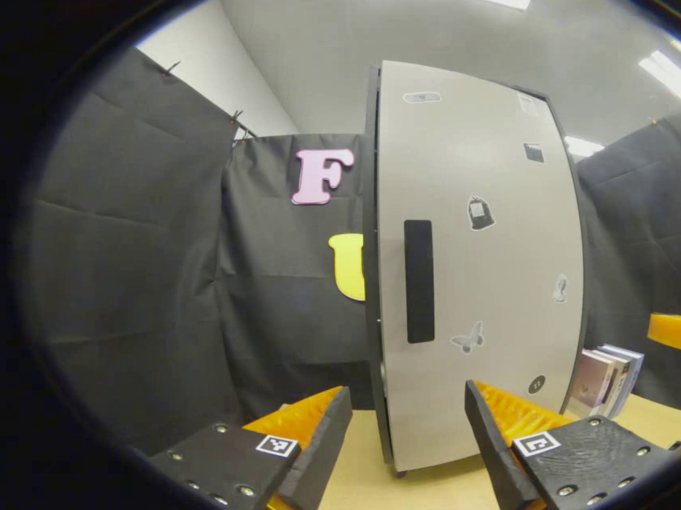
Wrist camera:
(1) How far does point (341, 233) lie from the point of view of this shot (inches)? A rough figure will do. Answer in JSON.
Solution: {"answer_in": 47}
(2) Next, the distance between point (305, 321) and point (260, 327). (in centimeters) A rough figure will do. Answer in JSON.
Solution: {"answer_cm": 21}
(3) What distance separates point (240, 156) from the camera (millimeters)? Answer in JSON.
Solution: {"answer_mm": 1329}
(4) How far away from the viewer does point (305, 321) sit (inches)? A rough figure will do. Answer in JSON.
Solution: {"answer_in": 41}
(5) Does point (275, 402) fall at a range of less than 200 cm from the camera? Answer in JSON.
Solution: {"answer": true}
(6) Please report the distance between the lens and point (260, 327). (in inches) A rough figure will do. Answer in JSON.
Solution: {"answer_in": 41}
